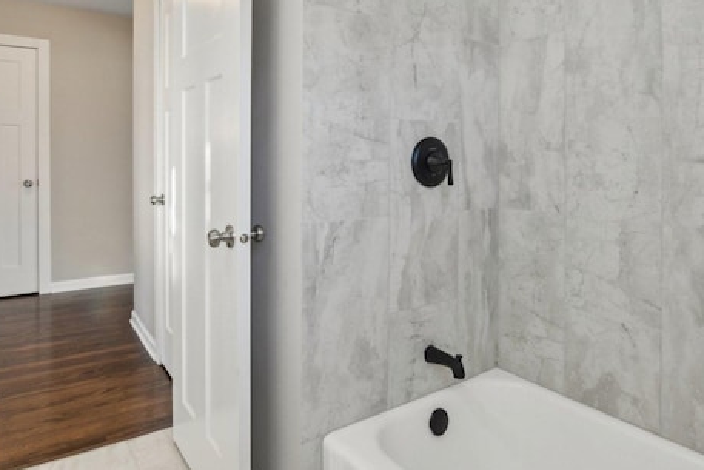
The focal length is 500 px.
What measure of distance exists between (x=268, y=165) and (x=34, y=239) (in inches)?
147

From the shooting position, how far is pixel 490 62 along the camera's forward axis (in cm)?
173

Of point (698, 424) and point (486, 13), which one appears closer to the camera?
point (698, 424)

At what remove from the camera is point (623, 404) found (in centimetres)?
147

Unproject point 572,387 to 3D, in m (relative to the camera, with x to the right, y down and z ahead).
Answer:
(0.72, 0.49, 1.62)

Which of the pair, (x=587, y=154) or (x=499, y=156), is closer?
(x=587, y=154)

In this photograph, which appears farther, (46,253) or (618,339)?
(46,253)

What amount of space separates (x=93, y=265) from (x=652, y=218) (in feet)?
15.2

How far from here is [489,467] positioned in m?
1.66

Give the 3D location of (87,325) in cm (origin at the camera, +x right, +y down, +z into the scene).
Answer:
(-186, 63, 364)

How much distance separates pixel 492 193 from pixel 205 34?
1153 millimetres

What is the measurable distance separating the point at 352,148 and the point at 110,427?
5.87 ft

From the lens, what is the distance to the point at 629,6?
1348 mm

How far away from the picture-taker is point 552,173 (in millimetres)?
1622

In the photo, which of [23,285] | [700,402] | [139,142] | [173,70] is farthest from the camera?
[23,285]

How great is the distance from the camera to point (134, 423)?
238 cm

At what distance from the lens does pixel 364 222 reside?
149cm

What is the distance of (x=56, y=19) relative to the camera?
14.0 feet

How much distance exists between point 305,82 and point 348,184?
1.03ft

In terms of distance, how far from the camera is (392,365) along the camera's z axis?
158cm

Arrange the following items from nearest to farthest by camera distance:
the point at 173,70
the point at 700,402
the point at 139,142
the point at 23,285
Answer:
the point at 700,402
the point at 173,70
the point at 139,142
the point at 23,285

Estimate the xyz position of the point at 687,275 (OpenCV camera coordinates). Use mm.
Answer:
(894, 105, 1287)

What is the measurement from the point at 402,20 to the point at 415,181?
503 mm
